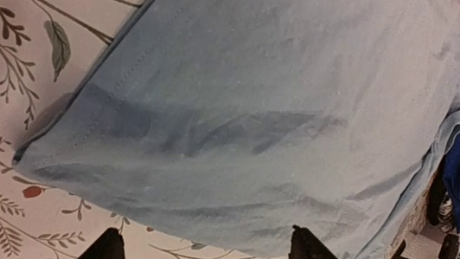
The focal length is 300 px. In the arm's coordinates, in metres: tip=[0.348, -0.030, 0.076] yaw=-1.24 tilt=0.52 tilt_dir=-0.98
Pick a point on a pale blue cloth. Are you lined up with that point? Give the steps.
Pale blue cloth: pixel (277, 93)
Spot straight below the gripper: (141, 151)
Offset right in the image ≈ 0.094 m
Offset up in the image ≈ 0.018 m
Image right, in the arm's axes = (cos(yaw), sin(yaw)) = (cos(-1.24), sin(-1.24)) = (0.325, -0.946)
Image up, in the arm's axes = (-sin(yaw), cos(yaw)) = (0.946, 0.325)
Move = offset right × image right + offset up × image up = 0.094 × (0.325, -0.946) + 0.018 × (0.946, 0.325) = (0.048, -0.083) m
Target = tip + move = (0.348, -0.030) + (0.048, -0.083) = (0.396, -0.113) m
Distance to move = √(0.048² + (-0.083)²) = 0.096 m
Lined up (within 0.02 m)? 0.096 ≥ 0.02, so no
